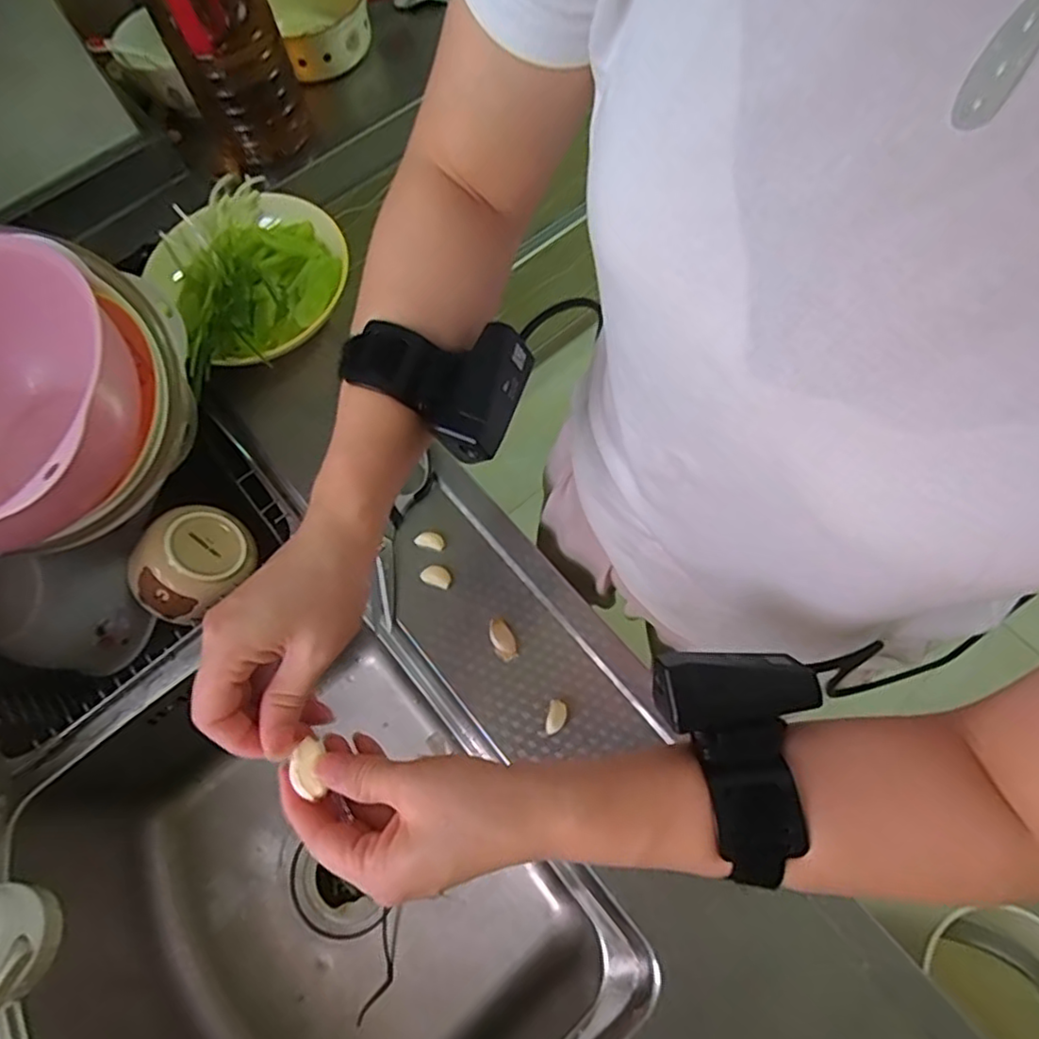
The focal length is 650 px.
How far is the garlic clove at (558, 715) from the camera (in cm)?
49.5
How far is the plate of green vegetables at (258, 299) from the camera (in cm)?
62.9
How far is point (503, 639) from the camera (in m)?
0.51
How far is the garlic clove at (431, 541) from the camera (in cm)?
54.6
